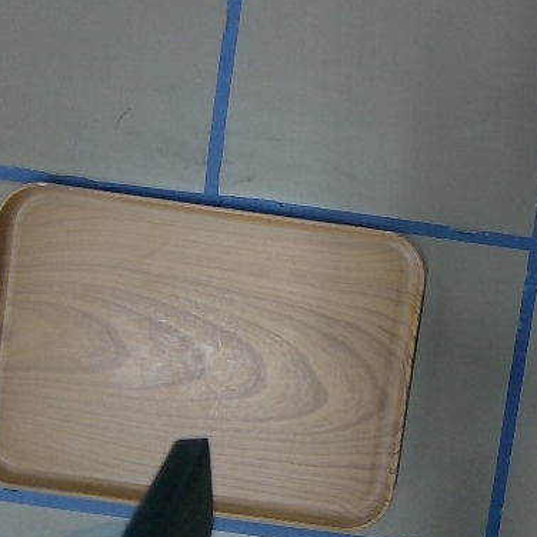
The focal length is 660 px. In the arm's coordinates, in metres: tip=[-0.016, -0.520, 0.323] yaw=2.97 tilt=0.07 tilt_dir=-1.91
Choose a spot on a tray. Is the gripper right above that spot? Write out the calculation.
Tray: pixel (150, 323)
Spot straight below the gripper: (369, 275)
Gap right in the picture ≈ -0.161 m
Gap up in the picture ≈ -0.034 m
Picture right, in the arm's axes = (cos(yaw), sin(yaw)) = (cos(2.97), sin(2.97)) = (-0.985, 0.171)
Picture up, in the arm's axes = (-sin(yaw), cos(yaw)) = (-0.171, -0.985)
Move = gap right * picture right + gap up * picture up = -0.161 * (-0.985, 0.171) + (-0.034) * (-0.171, -0.985) = (0.164, 0.006) m
Target = tip + move = (-0.016, -0.520) + (0.164, 0.006) = (0.148, -0.514) m
Distance to move = sqrt(0.164^2 + 0.006^2) = 0.164 m
Lined up (within 0.02 m)? 0.164 >= 0.02, so no
